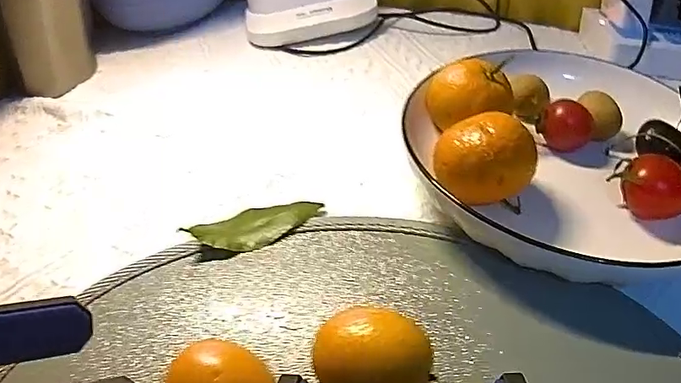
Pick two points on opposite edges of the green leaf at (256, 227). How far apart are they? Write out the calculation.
Physical size ≈ 5.5 cm
Edge pixels: (203, 243), (322, 208)
Apparent size = √((322 − 203)² + (243 − 208)²) = 124 px
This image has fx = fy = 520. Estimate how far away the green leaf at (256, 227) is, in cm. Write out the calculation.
Distance = focal length × physical size / apparent size = 520 × 5.5 / 124 = 23.1 cm
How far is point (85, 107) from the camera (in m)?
0.29
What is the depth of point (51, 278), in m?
0.20
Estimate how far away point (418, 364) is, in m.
0.15
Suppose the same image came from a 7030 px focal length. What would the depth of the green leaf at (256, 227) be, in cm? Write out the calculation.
Distance = focal length × physical size / apparent size = 7030 × 5.5 / 124 = 311.8 cm
